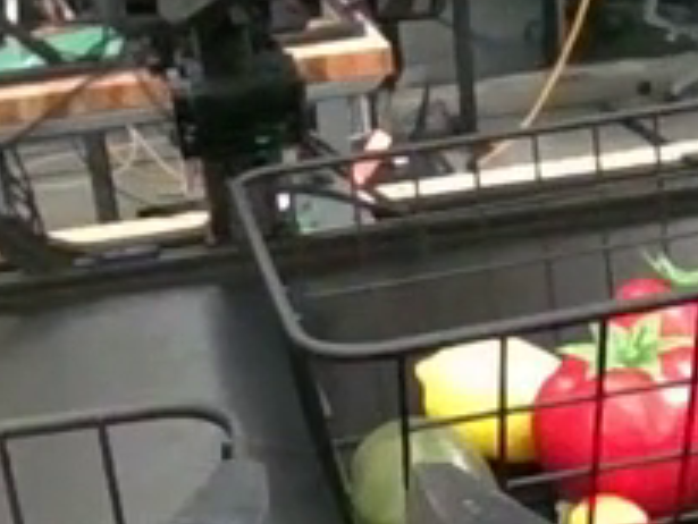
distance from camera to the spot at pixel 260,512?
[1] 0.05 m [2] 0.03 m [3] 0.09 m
[3]
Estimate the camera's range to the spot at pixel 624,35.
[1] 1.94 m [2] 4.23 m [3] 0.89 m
[2]
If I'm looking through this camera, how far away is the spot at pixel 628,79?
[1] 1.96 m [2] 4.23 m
[2]
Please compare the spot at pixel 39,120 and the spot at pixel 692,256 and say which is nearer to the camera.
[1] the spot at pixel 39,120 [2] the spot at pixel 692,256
[2]
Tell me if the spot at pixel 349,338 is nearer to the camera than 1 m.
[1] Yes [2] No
[1]
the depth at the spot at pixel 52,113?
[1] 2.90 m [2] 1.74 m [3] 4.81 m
[2]
